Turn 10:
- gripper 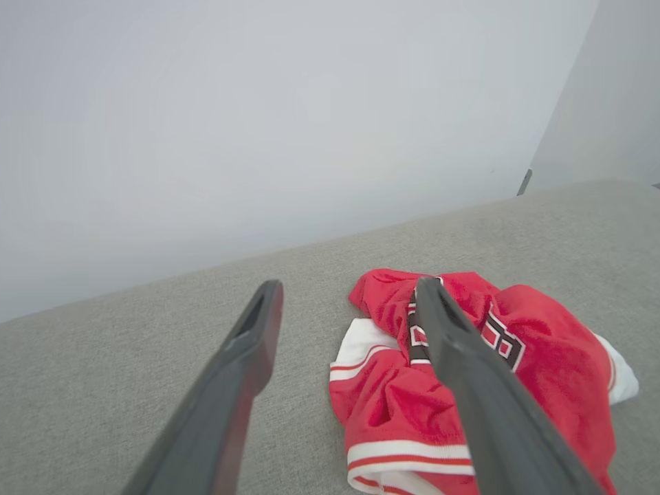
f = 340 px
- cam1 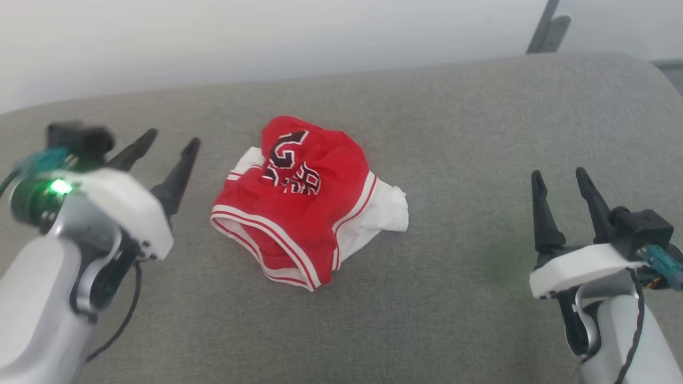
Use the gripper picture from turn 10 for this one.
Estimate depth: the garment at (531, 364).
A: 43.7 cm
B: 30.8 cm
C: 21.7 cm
C
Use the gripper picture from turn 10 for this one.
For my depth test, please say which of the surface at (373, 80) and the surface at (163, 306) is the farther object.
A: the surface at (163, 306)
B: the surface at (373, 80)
B
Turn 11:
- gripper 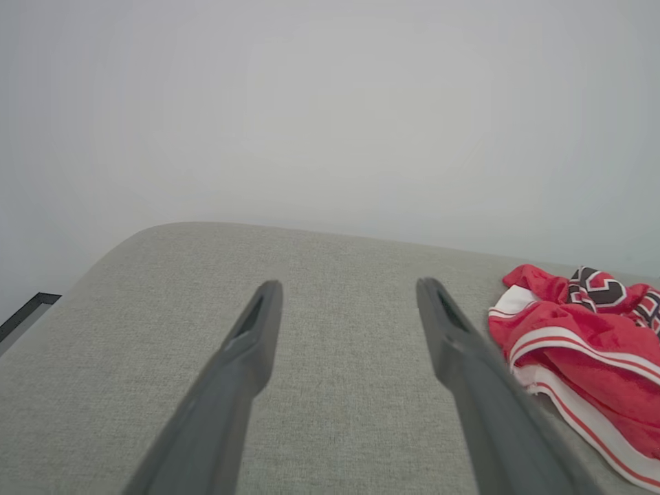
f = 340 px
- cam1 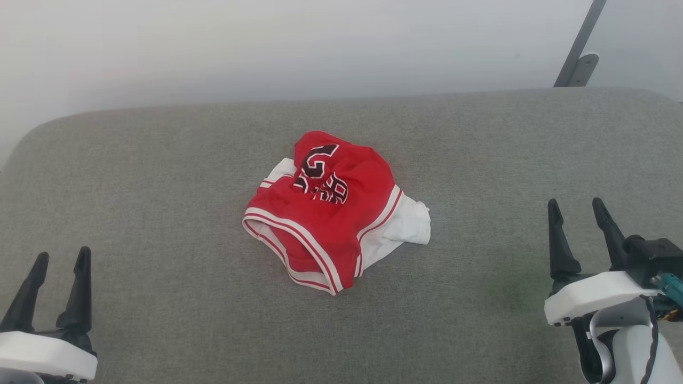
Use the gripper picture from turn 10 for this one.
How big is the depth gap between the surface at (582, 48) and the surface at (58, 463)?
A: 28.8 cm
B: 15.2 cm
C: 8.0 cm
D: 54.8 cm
A
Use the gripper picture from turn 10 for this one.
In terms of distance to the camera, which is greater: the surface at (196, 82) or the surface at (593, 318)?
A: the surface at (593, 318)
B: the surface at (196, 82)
B
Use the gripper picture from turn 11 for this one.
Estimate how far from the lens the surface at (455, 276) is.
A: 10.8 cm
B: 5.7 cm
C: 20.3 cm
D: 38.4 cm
D
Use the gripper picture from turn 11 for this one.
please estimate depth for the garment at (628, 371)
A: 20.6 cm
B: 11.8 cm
A
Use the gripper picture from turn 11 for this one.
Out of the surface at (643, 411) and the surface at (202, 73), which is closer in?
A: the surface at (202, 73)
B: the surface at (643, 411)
B
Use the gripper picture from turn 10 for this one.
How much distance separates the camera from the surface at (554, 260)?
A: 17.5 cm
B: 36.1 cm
B
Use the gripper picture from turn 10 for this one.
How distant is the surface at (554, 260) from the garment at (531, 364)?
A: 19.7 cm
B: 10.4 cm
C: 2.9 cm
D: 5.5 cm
A
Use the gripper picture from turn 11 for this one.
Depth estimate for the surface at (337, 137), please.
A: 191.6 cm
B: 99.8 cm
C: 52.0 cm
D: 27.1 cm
C
